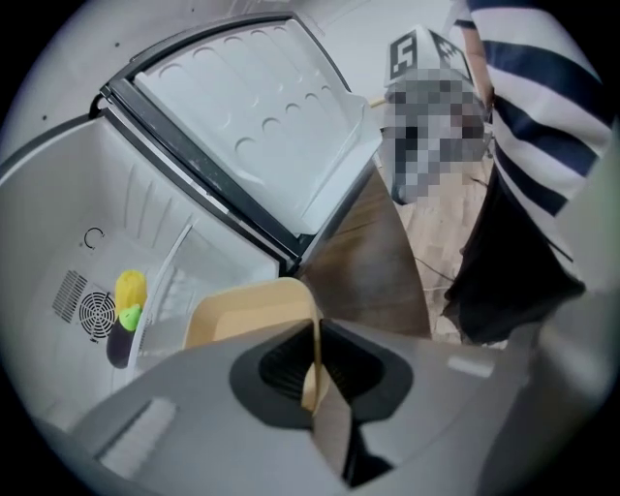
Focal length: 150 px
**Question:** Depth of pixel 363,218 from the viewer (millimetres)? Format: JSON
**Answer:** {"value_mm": 310}

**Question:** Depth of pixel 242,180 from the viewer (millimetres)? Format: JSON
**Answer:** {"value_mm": 186}

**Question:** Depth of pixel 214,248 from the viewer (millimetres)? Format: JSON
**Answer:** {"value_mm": 250}

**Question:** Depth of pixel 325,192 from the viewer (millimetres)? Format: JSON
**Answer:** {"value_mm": 291}

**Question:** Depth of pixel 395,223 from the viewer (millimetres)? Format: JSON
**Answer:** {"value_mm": 259}

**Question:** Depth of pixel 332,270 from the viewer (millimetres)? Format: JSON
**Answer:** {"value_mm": 285}

